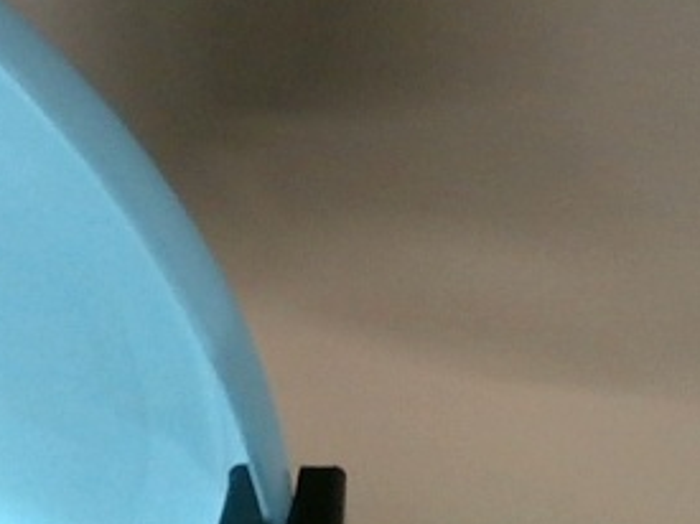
### Need the camera-distance difference: the spot at (454, 77) minus the spot at (120, 298).
9.1 cm.

### Determine whether the spot at (500, 410) is positioned at a distance of less than 83 cm from the camera. Reply YES or NO.
YES.

### From the camera's point of view, which is nearer: the spot at (324, 156) or the spot at (110, 128)?
The spot at (110, 128).

### Camera-to-spot at (174, 380) range?
17.6 cm.

### i need the depth for the spot at (553, 169)
27.5 cm.

